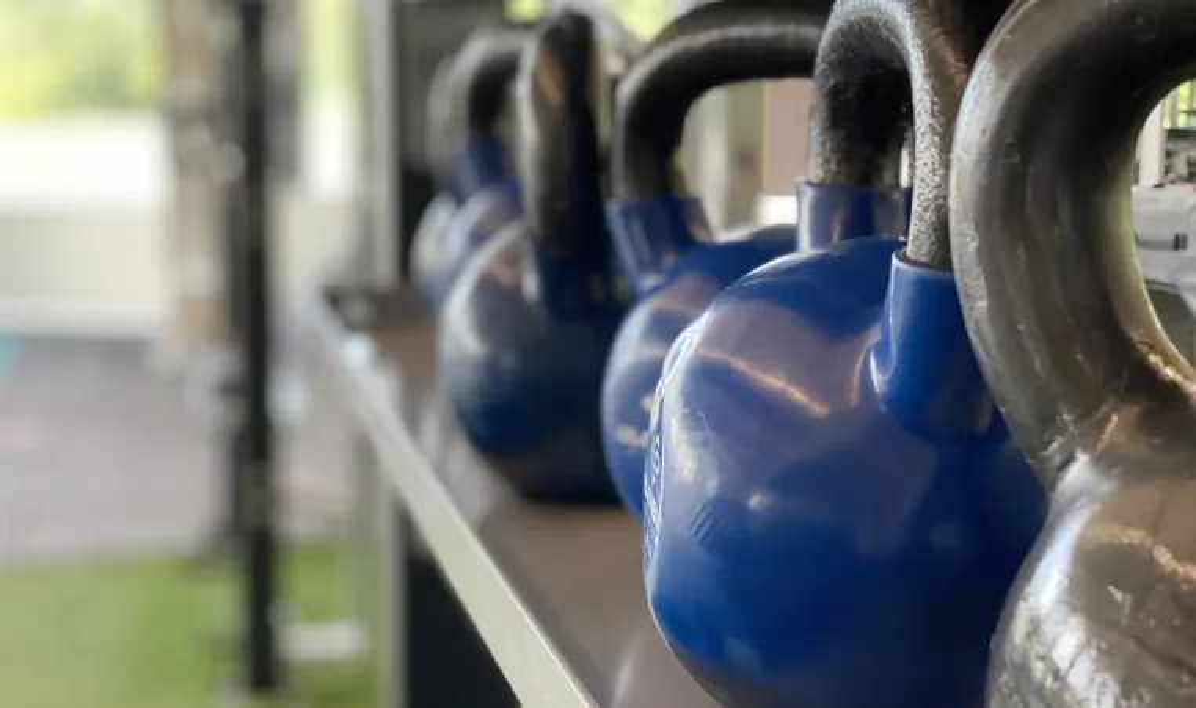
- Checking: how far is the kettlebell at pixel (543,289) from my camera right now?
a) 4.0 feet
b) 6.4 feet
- a)
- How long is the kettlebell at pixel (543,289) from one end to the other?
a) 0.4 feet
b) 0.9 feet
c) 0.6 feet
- b)
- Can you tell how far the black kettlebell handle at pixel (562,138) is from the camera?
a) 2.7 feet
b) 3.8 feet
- b)
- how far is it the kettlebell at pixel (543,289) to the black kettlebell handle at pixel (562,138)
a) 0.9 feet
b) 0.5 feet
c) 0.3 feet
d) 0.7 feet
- c)
